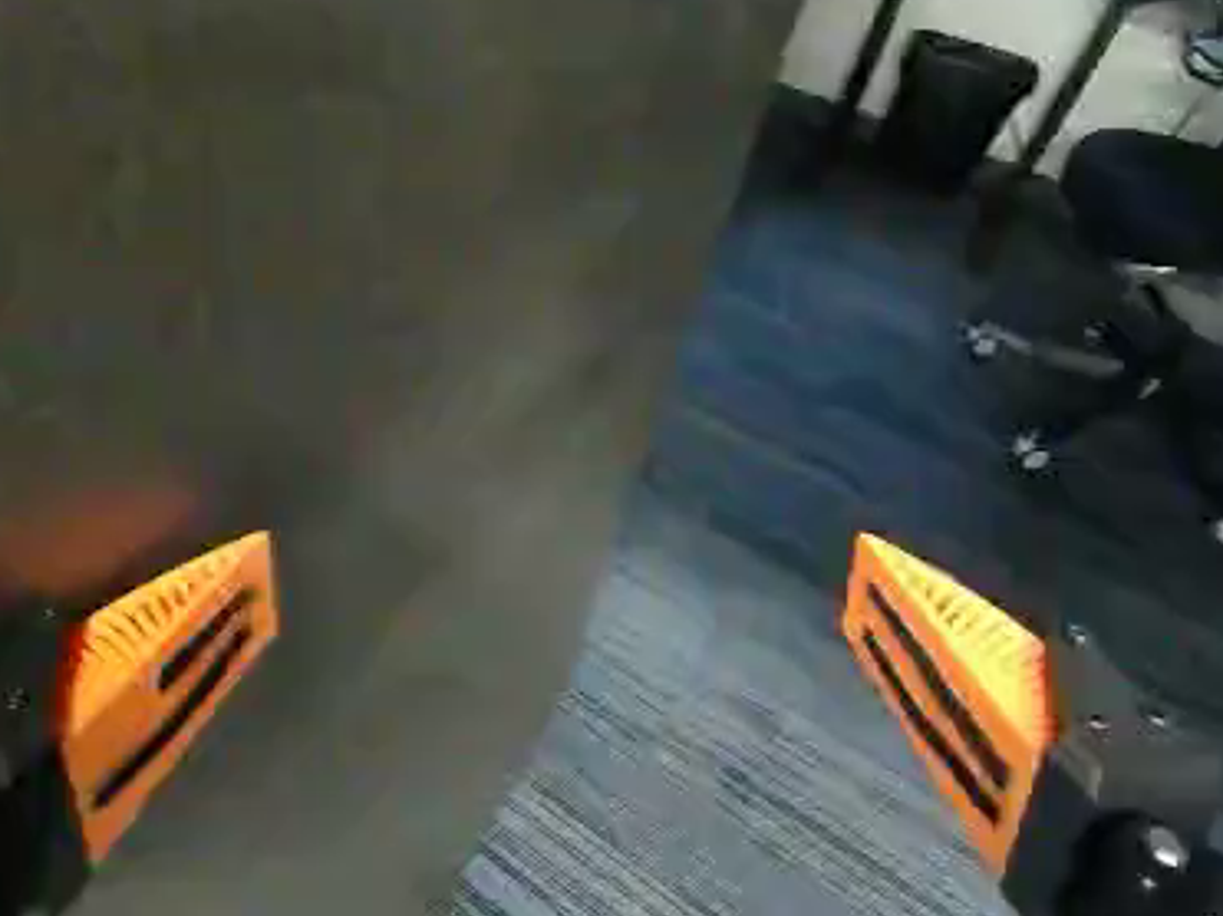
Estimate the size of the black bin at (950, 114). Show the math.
Real size ≈ 31.4 cm
Edge pixels: (894, 97), (998, 129)
Size in pixels = √((998 − 894)² + (129 − 97)²) = 109 px
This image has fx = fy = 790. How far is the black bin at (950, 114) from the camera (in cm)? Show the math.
Distance = focal length × real size / size in pixels = 790 × 31.4 / 109 = 227.6 cm
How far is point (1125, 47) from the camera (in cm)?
220.2
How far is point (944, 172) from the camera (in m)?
2.47
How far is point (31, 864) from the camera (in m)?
0.11
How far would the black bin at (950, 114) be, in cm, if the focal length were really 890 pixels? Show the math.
Distance = focal length × real size / size in pixels = 890 × 31.4 / 109 = 256.4 cm
